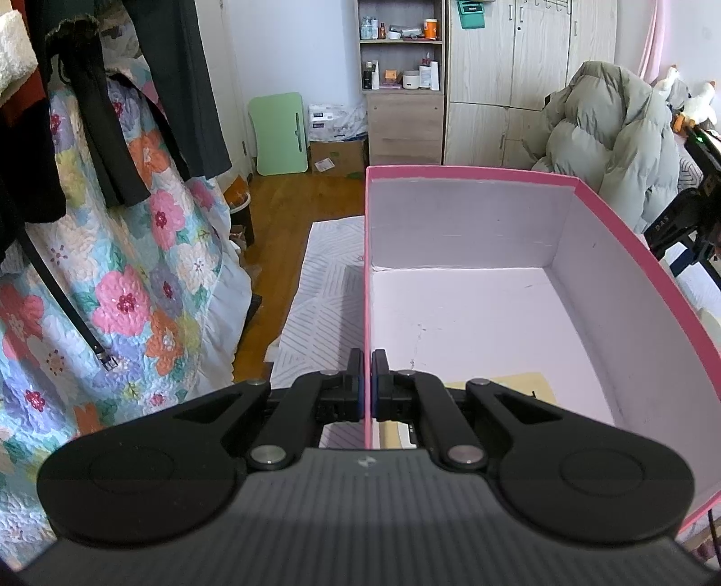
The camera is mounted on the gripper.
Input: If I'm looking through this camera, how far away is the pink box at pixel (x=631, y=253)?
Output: It's about 194 millimetres away.
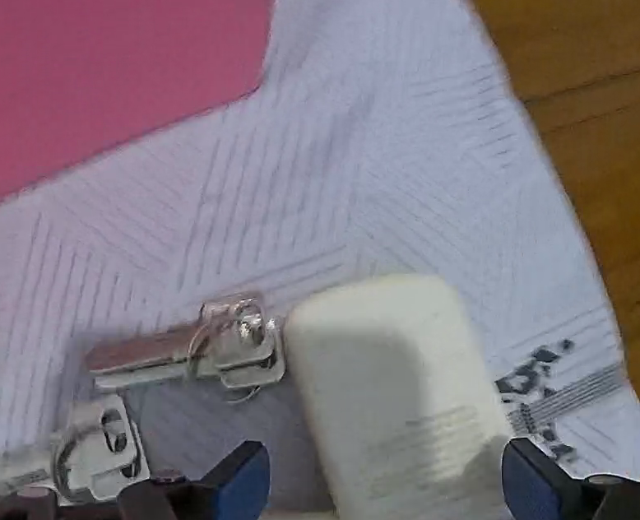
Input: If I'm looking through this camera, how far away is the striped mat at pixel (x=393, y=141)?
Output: It's about 220 millimetres away.
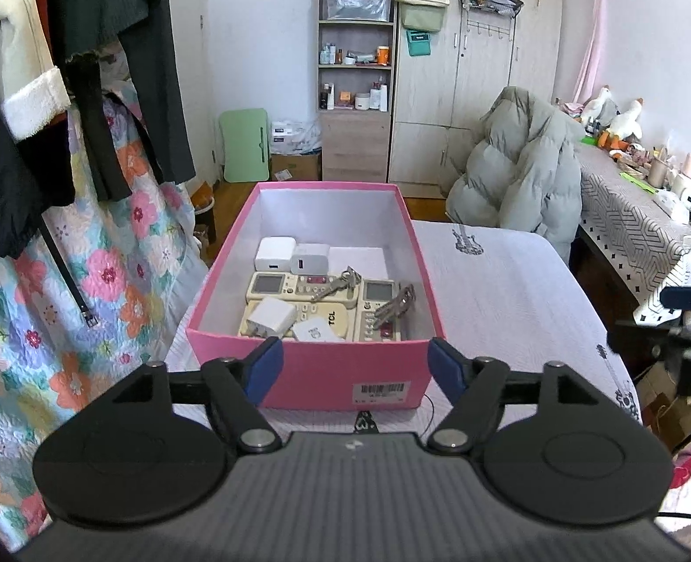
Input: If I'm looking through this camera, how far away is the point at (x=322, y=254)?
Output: It's about 428 millimetres away.
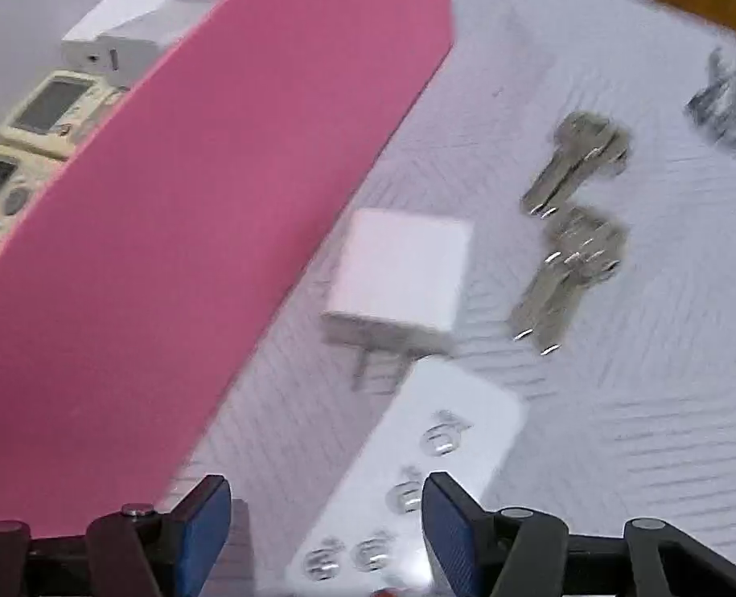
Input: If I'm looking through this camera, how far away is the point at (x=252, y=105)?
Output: It's about 151 millimetres away.
